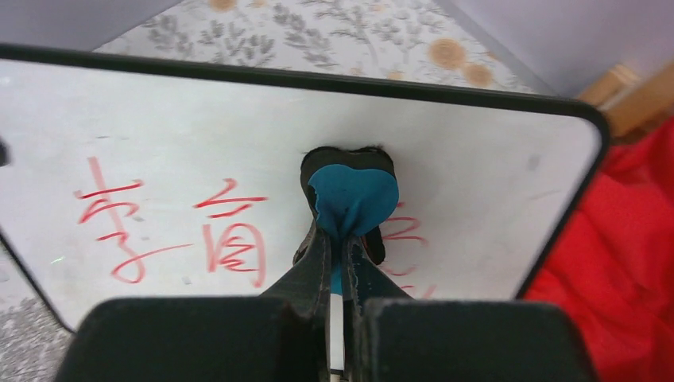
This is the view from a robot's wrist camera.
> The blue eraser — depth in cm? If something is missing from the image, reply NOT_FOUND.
It's about 12.6 cm away.
